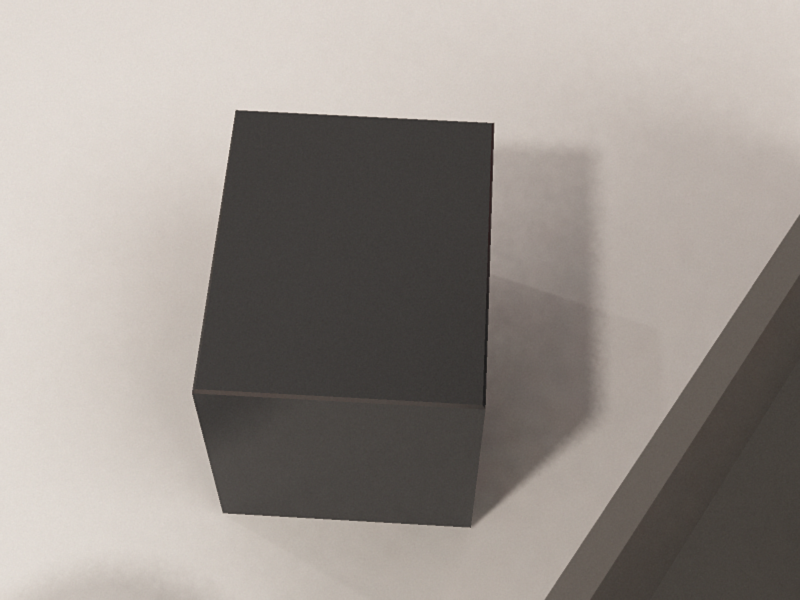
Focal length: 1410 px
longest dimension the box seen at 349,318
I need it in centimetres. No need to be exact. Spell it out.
twelve centimetres
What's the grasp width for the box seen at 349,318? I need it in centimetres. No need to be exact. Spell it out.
seven centimetres
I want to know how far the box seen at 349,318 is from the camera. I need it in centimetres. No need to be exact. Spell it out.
thirty-six centimetres
